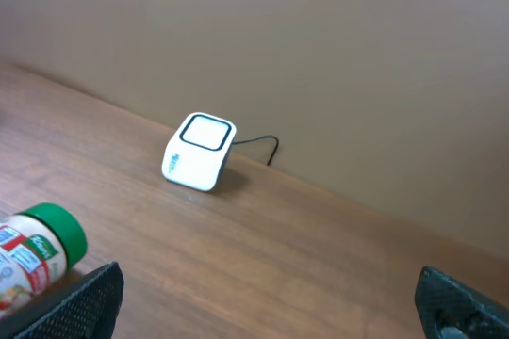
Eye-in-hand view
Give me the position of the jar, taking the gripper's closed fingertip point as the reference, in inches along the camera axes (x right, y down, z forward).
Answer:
[-7.3, 1.0, 5.6]
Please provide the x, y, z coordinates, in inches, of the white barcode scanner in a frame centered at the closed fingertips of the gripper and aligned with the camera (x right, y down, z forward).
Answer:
[-4.4, -2.5, 15.1]
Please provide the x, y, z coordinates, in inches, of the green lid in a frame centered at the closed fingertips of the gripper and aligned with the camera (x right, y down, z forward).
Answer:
[-7.6, 0.1, 6.6]
